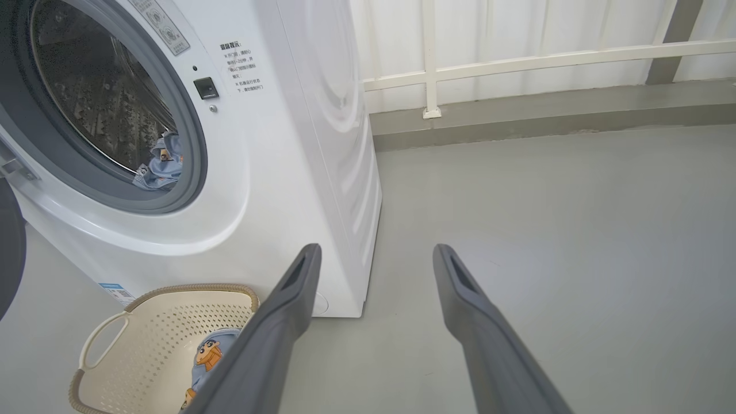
<question>The spot at pixel (449, 130) and the basket seen at (161, 322): distance?
[A] 97.1 centimeters
[B] 68.8 centimeters
[C] 48.7 centimeters
[D] 34.5 centimeters</question>
<answer>A</answer>
<question>Please tell me the depth of the basket seen at (161, 322) as seen from the camera.
[A] 53.6 centimeters
[B] 79.1 centimeters
[C] 116.6 centimeters
[D] 36.4 centimeters</question>
<answer>A</answer>
<question>So which is further, the spot at pixel (414, 332) or the spot at pixel (194, 123)?
[A] the spot at pixel (194, 123)
[B] the spot at pixel (414, 332)</question>
<answer>B</answer>
<question>Is the spot at pixel (163, 390) farther from the camera than the spot at pixel (414, 203), or is it the other way around?
[A] the spot at pixel (163, 390)
[B] the spot at pixel (414, 203)</question>
<answer>B</answer>
<question>I want to know how far the spot at pixel (449, 130) is from the camera.
[A] 299.6 centimeters
[B] 172.6 centimeters
[C] 57.2 centimeters
[D] 99.4 centimeters</question>
<answer>D</answer>
